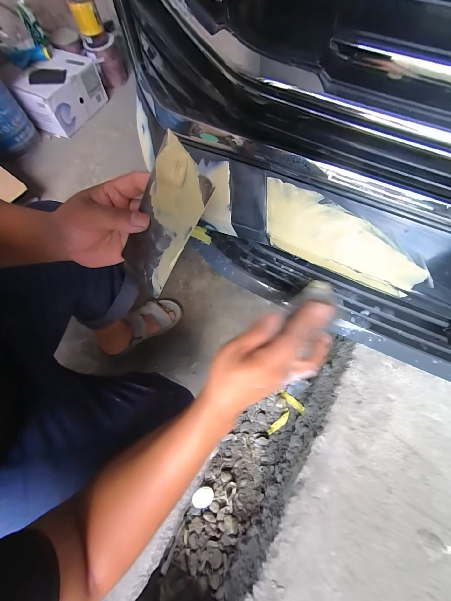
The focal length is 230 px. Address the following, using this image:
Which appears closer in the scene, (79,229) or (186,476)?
(79,229)

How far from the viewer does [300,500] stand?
1.846ft

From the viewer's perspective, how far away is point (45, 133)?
108.8cm

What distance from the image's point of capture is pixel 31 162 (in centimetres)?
107.7

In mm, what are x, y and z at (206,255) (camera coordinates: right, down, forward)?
(-37, -88, 452)

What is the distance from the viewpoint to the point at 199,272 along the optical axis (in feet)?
2.699

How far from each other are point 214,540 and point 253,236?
89.1cm

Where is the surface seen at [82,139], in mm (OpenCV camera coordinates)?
(-709, -799, 1134)

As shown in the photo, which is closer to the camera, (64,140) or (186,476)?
(186,476)

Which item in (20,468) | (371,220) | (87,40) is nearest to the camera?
(371,220)

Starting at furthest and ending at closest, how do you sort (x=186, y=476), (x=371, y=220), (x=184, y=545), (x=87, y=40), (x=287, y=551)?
(x=87, y=40) → (x=184, y=545) → (x=287, y=551) → (x=186, y=476) → (x=371, y=220)

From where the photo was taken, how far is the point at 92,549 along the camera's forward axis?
214 millimetres

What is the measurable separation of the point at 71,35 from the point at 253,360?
176.2 centimetres

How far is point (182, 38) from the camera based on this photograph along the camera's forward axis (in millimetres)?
212

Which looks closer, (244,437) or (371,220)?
(371,220)

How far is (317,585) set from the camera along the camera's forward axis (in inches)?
19.47

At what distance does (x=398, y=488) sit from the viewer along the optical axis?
56.1 centimetres

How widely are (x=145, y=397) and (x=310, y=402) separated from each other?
59.8 centimetres

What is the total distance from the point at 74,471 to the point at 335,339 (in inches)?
32.97

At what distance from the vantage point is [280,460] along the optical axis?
2.457 feet

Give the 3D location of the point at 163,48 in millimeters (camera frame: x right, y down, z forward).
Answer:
(-76, -312, 284)

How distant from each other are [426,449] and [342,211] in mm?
726

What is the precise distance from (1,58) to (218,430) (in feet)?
5.437
